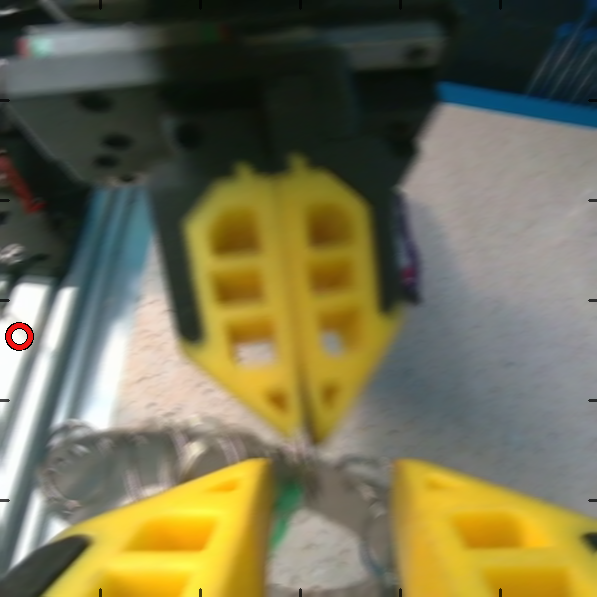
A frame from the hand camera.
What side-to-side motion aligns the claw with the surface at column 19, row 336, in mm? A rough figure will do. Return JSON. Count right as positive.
{"right_mm": -210}
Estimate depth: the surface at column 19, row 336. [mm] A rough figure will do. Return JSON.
{"answer_mm": 327}
